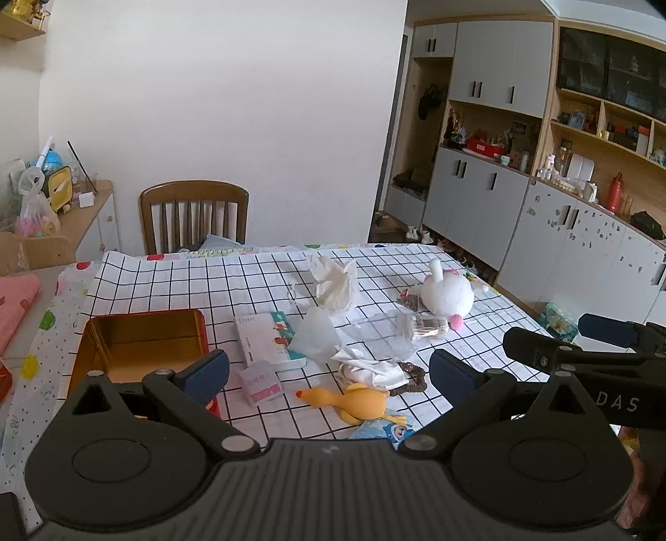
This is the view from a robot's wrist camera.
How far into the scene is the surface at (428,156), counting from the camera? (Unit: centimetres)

297.4 centimetres

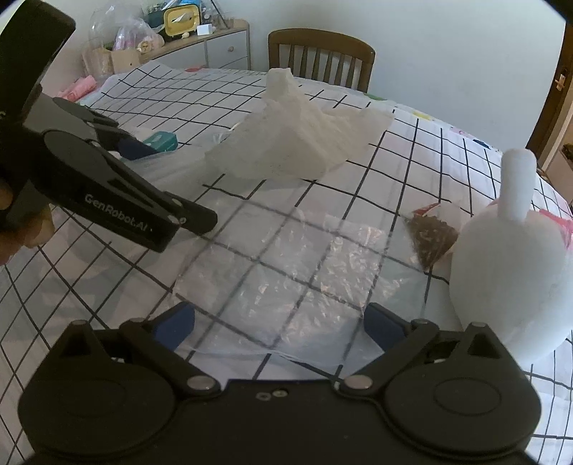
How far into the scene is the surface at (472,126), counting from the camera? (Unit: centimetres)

79.9 centimetres

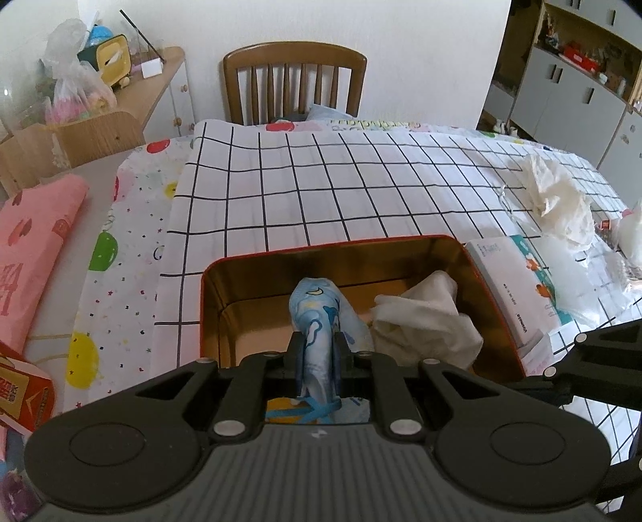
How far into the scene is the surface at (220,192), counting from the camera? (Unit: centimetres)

31.0 centimetres

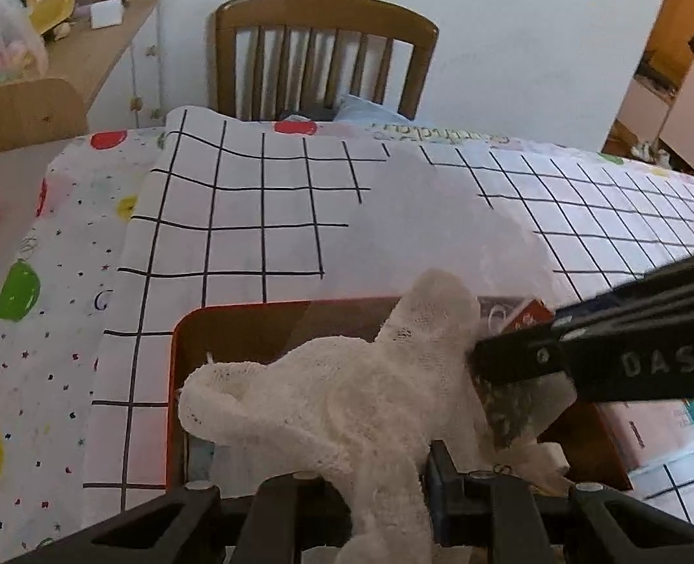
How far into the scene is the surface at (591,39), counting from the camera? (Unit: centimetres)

108.9 centimetres

